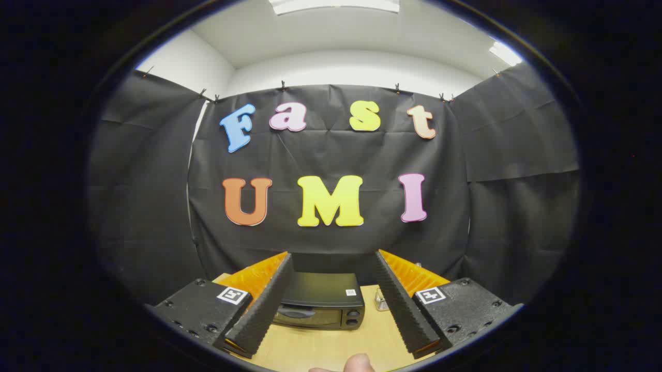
1. So how far away from us is the black box-shaped toaster oven near (322,302) in this picture? Roughly is fine.
41 cm
2. Estimate the camera's range to the surface at (338,185). Roughly is fine.
95 cm
3. Range to the surface at (231,227)? Roughly is fine.
89 cm
